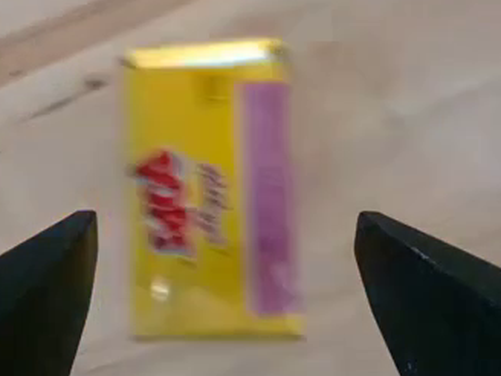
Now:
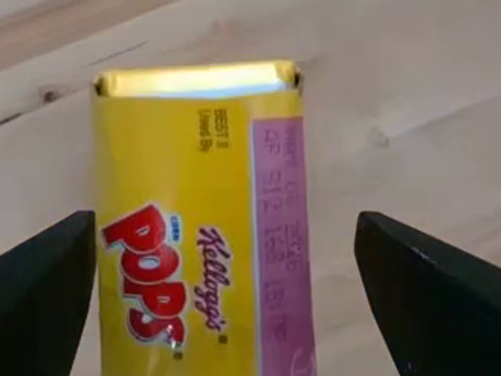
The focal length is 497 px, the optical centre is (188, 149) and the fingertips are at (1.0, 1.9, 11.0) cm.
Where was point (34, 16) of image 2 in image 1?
[82, 14]
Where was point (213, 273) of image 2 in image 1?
[213, 200]
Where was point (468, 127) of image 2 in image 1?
[472, 108]
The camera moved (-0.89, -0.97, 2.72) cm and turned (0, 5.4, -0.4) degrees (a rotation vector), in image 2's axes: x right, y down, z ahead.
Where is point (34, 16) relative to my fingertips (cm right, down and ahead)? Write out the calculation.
In image 1: (82, 14)
Lens distortion: small
With the camera's turn undone = (82, 14) rotated by (0, -5.4, 0.4) degrees = (33, 10)
Shift in y = 10 - 16 = -6 px, too small to triangulate
Depth by eye: about 20.8 cm
Right of the camera = (x - centre x) * depth / focal length = (34 - 188) * 20.8 / 497 = -6.4 cm
Down from the camera = (y - centre y) * depth / focal length = (16 - 149) * 20.8 / 497 = -5.6 cm
From the fingertips = (right, down, depth) - fingertips = (-6.4, -5.6, 20.8) - (1.0, 1.9, 11.0) = (-7.4, -7.5, 9.8) cm
Between the fingers? no
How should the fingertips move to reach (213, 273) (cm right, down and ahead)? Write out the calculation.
In image 1: (213, 200)
Lens distortion: small
With the camera's turn undone = (213, 200) rotated by (0, -5.4, 0.4) degrees = (166, 200)
Shift in y = 200 - 273 = -73 px
Pixels from centre = 200 - 149 = 51 px
Depth = (focal length * move down - pixels from centre * move ahead) / shift = (497 * (-0.97) - 51 * 2.72) / (-73) = (-482.09 - 138.72) / (-73) = -620.81 / (-73) = 8.5 cm
Right of the camera = (x - centre x) * depth / focal length = (213 - 188) * 8.5 / 497 = 0.4 cm
Down from the camera = (y - centre y) * depth / focal length = (273 - 149) * 8.5 / 497 = 2.1 cm
From the fingertips = (right, down, depth) - fingertips = (0.4, 2.1, 8.5) - (1.0, 1.9, 11.0) = (-0.6, 0.2, -2.5) cm
Between the fingers? yes
